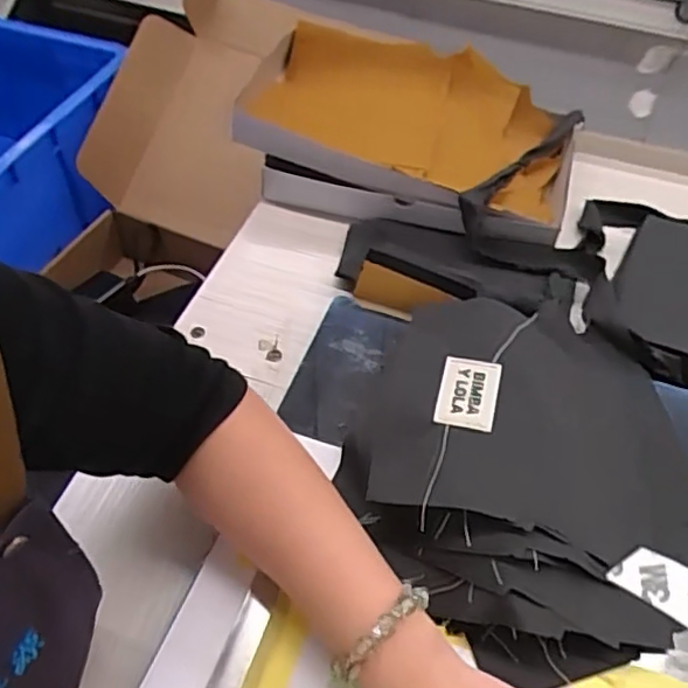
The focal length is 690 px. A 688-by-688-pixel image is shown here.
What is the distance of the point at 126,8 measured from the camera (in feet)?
3.449

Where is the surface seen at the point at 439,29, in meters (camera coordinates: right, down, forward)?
(0.141, -0.464, 1.028)

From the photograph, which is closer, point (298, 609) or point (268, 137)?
point (298, 609)

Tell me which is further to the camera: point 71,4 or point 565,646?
point 71,4

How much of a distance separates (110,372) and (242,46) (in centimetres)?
68.5

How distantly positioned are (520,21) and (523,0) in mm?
29

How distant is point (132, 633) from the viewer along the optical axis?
1.357 feet

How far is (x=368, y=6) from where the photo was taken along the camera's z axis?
1.023 m

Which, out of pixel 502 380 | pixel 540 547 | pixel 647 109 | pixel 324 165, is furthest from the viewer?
pixel 647 109

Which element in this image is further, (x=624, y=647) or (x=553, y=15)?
(x=553, y=15)

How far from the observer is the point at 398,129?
724 millimetres

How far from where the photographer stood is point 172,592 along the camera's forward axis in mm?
430

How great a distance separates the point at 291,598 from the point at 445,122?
1.664 feet

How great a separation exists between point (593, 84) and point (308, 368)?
734 millimetres

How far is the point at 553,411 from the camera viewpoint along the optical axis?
0.430 metres

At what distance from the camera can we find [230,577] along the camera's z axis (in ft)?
1.351

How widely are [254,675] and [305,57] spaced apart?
0.583 metres

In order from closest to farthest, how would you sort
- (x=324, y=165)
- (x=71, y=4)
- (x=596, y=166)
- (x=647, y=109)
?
(x=324, y=165) → (x=596, y=166) → (x=647, y=109) → (x=71, y=4)

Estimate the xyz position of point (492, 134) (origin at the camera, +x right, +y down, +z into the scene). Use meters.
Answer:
(0.151, -0.214, 0.709)

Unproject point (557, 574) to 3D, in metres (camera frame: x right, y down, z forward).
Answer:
(0.120, 0.129, 0.384)

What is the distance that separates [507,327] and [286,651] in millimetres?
243

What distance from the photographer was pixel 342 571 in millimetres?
371

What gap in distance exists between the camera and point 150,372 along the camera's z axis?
36.7 centimetres
